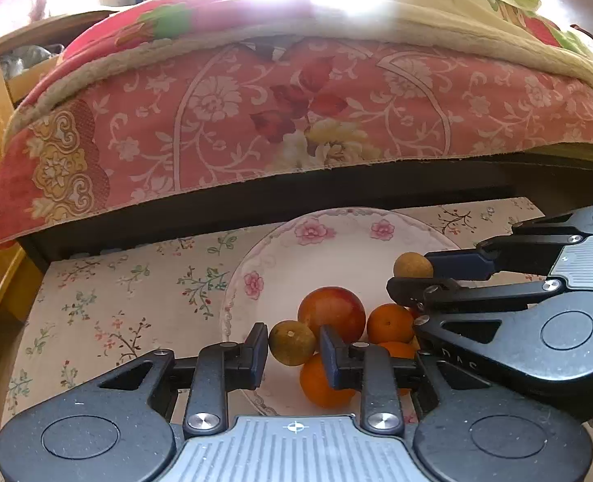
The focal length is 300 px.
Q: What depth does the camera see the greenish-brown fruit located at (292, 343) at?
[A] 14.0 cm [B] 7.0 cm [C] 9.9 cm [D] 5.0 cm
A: A
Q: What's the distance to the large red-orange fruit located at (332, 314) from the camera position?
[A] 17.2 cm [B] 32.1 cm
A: A
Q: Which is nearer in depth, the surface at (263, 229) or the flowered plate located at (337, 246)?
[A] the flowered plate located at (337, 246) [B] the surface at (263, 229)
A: A
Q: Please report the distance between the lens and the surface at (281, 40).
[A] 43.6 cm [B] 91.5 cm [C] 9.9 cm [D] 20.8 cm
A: D
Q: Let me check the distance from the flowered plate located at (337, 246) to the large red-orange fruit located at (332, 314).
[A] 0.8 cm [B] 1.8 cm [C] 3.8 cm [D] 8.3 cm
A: D
